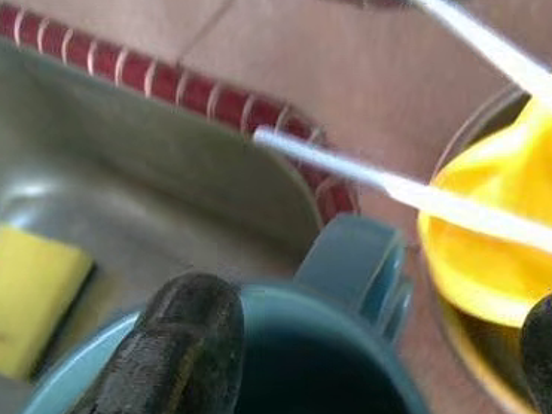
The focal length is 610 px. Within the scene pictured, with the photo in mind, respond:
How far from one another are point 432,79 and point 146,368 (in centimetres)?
20.7

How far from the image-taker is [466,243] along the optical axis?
0.143 m

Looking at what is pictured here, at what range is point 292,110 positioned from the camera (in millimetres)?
258

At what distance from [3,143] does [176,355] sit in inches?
15.61

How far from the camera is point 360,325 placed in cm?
9.9

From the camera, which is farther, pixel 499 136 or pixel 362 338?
pixel 499 136

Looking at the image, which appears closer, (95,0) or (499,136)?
(499,136)

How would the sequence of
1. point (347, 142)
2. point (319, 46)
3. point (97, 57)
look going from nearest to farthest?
point (347, 142) → point (319, 46) → point (97, 57)

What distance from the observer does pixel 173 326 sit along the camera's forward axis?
79mm

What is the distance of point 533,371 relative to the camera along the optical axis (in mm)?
94

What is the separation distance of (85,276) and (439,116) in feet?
0.948

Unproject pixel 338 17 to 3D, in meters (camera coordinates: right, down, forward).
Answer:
(0.029, -0.086, 0.280)

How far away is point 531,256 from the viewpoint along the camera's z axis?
0.146 metres

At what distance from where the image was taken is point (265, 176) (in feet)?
0.958

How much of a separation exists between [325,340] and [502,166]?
0.076m

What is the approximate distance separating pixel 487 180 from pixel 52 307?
1.100ft

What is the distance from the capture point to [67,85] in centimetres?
35.1

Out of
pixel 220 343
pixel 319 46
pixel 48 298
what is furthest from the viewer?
pixel 48 298

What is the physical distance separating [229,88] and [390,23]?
7.7 cm

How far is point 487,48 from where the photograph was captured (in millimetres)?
154

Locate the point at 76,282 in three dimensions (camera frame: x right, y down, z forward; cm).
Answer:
(-13.6, 5.2, 42.3)

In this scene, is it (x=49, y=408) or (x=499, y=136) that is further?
(x=499, y=136)

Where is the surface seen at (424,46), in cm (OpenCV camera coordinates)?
(6.4, -6.8, 25.7)
